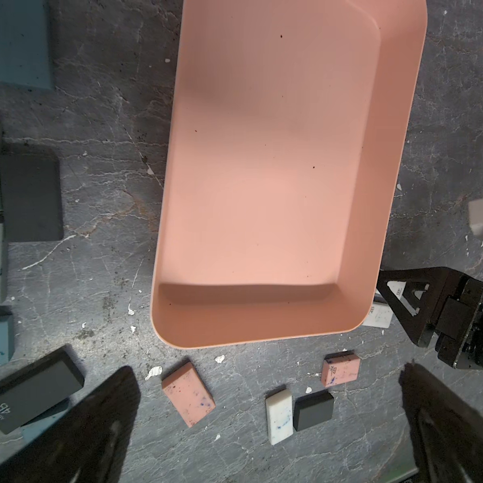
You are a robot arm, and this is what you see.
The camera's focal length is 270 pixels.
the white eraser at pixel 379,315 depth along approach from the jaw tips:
16.5 centimeters
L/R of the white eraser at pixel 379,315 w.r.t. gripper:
Right
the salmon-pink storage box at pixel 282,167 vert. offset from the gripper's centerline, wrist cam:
Up: 3.2 centimeters
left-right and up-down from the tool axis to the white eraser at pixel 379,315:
Right: 12.0 centimeters, then down: 12.5 centimeters
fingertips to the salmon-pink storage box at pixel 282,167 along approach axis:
15.7 centimeters
